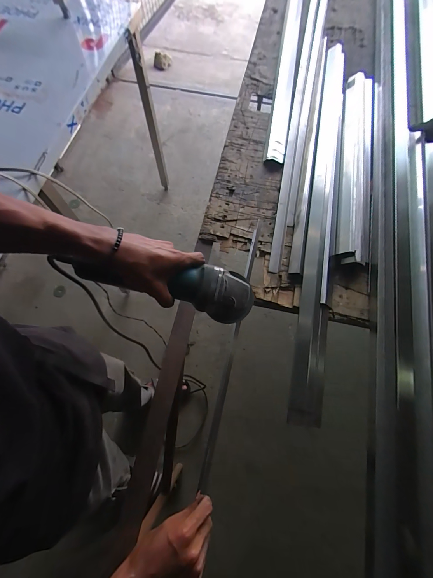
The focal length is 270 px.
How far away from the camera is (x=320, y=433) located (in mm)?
1096

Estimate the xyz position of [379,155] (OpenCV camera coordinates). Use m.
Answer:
(0.417, -0.342, 0.685)

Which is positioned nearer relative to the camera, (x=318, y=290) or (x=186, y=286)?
(x=186, y=286)

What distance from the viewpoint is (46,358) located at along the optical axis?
0.395 metres

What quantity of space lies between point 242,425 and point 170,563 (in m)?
0.881

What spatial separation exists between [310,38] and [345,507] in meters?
1.610

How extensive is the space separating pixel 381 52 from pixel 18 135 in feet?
3.557

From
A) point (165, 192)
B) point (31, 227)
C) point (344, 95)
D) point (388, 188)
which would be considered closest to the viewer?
point (31, 227)

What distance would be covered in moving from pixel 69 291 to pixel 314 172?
1317mm

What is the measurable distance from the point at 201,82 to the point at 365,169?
1935 mm

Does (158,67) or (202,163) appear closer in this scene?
(202,163)

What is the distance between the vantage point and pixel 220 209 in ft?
2.072

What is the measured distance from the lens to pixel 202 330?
1335 mm

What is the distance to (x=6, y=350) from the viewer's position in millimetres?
294

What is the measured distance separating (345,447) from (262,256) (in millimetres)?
916

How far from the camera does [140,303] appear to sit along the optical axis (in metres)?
1.349

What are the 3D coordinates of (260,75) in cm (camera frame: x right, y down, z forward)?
(13.3, -65.1, 81.4)

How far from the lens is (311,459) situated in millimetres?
1066

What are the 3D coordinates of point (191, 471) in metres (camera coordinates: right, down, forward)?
(-0.101, 0.722, 1.056)

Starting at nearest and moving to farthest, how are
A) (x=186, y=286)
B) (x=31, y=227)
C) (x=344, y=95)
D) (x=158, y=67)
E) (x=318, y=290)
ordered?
1. (x=31, y=227)
2. (x=186, y=286)
3. (x=318, y=290)
4. (x=344, y=95)
5. (x=158, y=67)

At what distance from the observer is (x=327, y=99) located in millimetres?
747

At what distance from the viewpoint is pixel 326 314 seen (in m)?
0.527

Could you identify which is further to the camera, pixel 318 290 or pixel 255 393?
pixel 255 393
